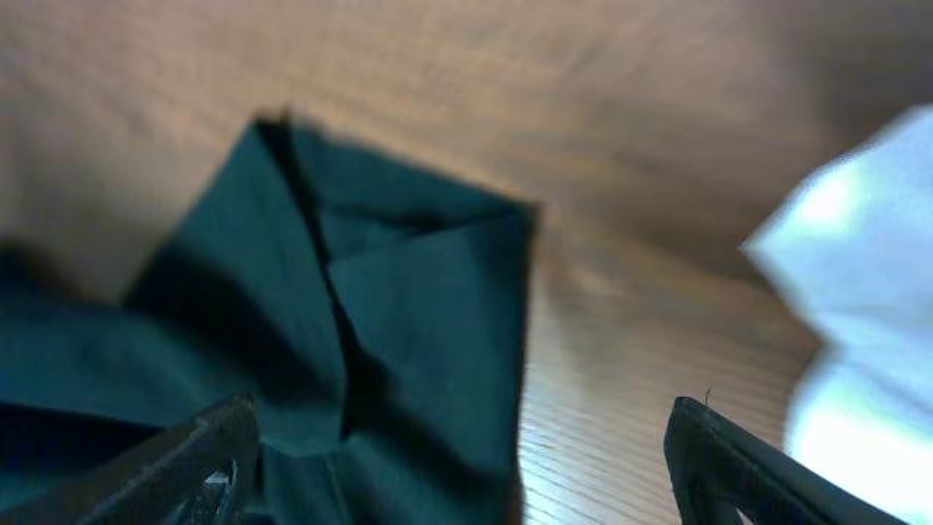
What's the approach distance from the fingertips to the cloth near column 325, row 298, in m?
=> 0.12 m
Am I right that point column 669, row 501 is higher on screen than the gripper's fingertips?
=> no
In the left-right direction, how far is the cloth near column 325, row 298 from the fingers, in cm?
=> left 6 cm
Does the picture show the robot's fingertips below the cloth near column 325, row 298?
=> yes
